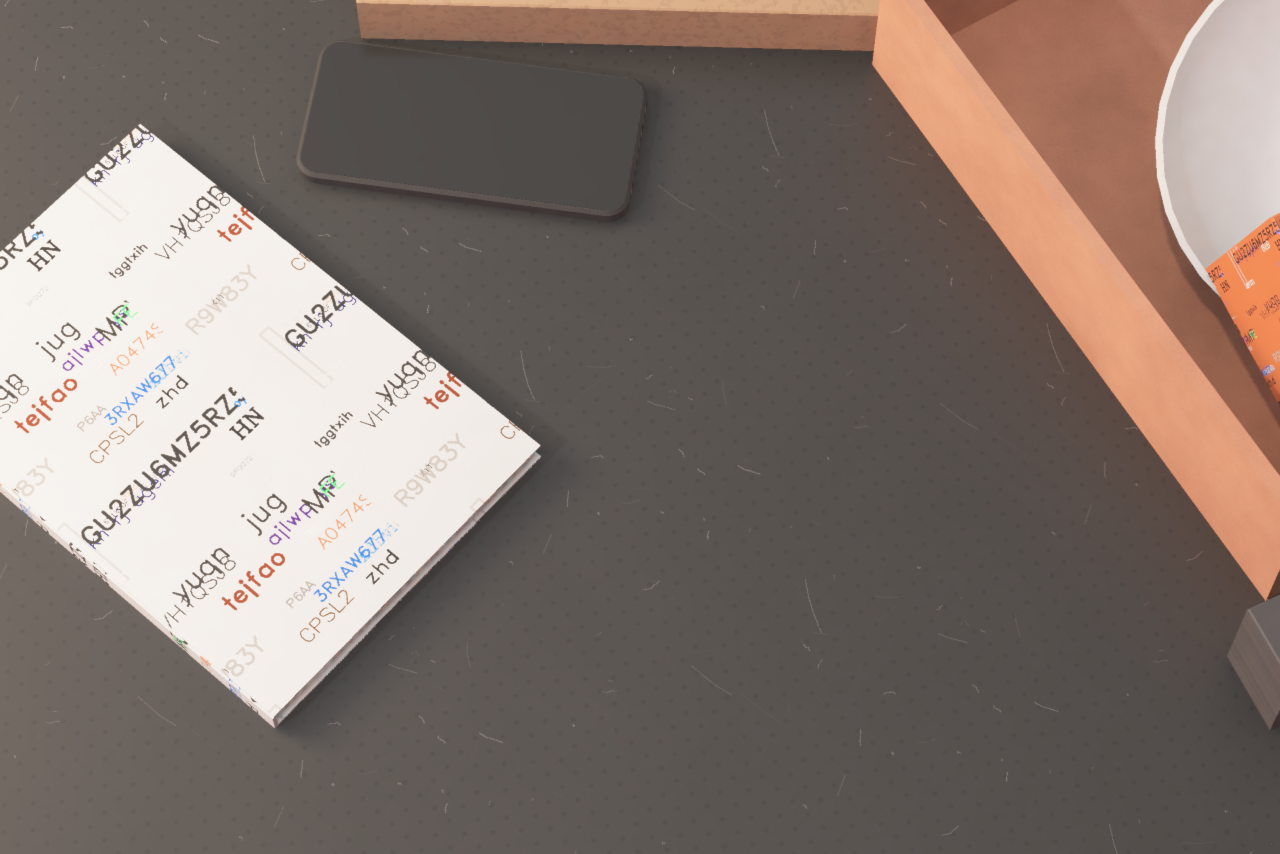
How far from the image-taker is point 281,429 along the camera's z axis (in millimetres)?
1397

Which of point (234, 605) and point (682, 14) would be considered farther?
point (682, 14)

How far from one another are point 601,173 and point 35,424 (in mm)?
265

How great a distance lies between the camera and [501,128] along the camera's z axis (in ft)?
4.800

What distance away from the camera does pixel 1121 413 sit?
4.635ft

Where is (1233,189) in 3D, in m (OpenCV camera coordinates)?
(0.249, -0.100, 1.404)

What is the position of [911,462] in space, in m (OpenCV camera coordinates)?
(0.114, 0.015, 1.403)

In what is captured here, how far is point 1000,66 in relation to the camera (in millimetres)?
1483

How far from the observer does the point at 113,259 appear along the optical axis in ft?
4.695

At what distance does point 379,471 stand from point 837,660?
0.205 meters

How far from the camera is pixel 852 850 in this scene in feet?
4.363

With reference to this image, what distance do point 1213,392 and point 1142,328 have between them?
0.041m

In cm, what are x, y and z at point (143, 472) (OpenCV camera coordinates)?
(-20.6, 1.9, 138.8)

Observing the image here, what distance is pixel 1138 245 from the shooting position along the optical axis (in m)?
1.444

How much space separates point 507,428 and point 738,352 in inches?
4.19

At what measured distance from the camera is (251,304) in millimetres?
1422

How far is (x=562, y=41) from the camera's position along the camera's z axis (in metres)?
1.489

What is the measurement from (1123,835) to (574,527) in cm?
25.7

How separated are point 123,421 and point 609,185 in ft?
0.764
